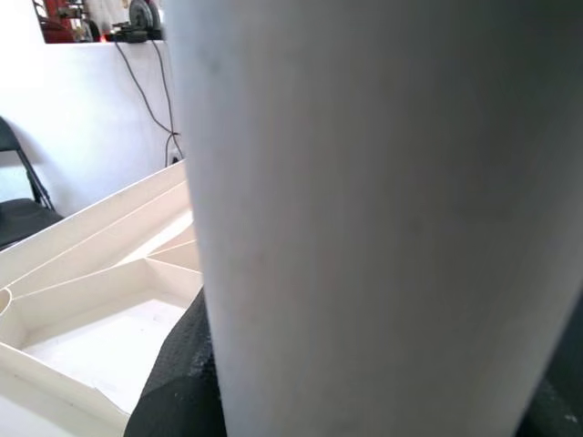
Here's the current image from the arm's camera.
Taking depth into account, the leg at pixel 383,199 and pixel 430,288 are 13 mm apart.
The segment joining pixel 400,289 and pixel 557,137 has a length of 26 mm.
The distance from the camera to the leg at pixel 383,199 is 45 mm.
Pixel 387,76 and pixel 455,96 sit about 8 mm from each other.
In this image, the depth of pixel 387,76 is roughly 41 mm.
